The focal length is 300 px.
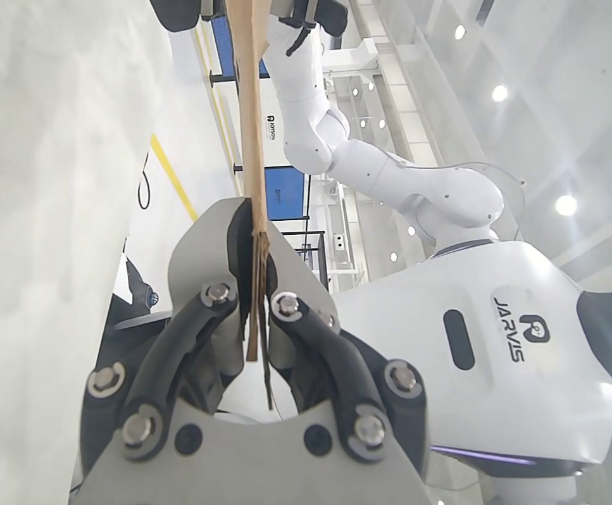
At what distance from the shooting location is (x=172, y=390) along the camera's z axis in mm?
66

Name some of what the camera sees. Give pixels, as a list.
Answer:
- thin cardboard [250, 109]

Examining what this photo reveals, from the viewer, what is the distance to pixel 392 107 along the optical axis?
578.3 cm

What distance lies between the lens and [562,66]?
3.551 m

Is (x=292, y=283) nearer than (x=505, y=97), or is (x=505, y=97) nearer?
(x=292, y=283)

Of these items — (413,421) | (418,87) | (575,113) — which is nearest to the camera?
(413,421)

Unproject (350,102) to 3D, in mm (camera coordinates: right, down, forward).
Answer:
(909, -3027, 6050)

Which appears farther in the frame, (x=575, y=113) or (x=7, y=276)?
(x=575, y=113)

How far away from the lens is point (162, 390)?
6.4 cm

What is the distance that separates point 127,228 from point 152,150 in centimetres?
156.5

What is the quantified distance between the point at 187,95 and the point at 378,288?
8.183ft

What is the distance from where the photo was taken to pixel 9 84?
16.7 centimetres

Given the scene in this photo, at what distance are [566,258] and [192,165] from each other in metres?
4.554

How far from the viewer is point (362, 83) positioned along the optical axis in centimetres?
601.1

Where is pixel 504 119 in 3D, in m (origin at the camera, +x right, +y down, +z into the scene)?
(2.758, -1.852, 4.389)

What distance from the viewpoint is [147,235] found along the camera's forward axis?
1.600 metres

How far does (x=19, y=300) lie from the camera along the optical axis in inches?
7.32

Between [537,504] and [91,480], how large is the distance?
1.703 ft
